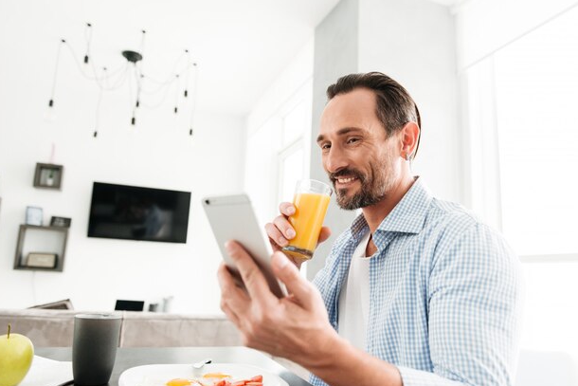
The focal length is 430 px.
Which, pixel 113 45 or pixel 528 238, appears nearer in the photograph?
pixel 528 238

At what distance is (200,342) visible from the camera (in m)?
2.27

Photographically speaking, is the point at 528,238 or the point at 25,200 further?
the point at 25,200

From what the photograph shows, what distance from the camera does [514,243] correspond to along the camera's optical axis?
2477mm

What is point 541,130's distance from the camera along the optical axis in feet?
7.78

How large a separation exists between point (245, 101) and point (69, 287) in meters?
2.96

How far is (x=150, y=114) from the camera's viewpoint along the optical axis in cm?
546

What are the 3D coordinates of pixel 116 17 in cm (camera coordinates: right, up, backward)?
(-142, 144, -356)

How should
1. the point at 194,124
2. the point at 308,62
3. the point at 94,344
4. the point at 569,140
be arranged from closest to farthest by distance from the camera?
the point at 94,344 < the point at 569,140 < the point at 308,62 < the point at 194,124

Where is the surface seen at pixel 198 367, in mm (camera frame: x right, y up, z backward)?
(-194, -373, -928)

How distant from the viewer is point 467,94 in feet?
9.64

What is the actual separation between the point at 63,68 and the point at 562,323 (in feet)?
15.7

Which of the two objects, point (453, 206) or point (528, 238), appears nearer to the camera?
point (453, 206)

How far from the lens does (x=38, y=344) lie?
2.04 metres

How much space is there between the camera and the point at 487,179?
2.73 meters

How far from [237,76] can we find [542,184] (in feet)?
10.6

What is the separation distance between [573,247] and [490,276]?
66.9 inches

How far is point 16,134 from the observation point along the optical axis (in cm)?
494

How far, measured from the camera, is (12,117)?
4946 mm

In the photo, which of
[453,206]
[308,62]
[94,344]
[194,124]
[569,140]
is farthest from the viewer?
[194,124]

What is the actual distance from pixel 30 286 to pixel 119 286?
2.99 feet

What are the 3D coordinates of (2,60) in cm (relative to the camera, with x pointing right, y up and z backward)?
(-291, 134, -439)

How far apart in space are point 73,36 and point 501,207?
12.3ft
